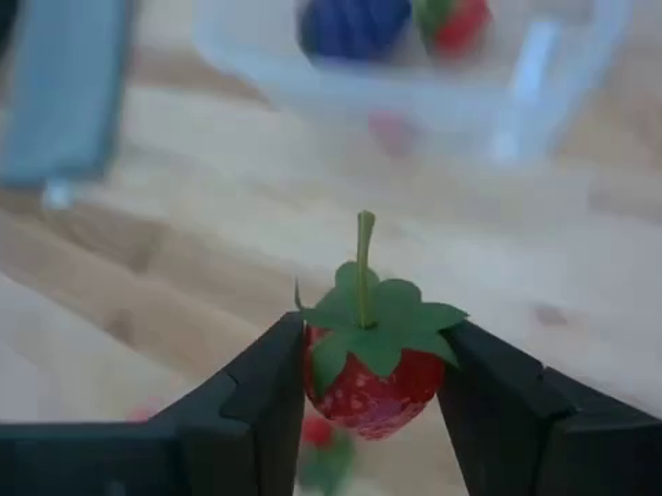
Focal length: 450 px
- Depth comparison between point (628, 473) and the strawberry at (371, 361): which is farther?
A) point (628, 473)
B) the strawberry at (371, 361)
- B
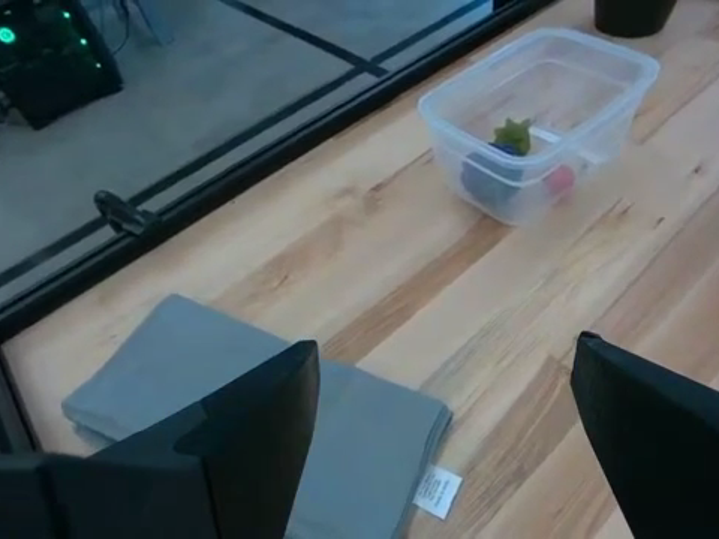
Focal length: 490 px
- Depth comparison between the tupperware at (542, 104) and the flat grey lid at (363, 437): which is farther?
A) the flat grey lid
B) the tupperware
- B
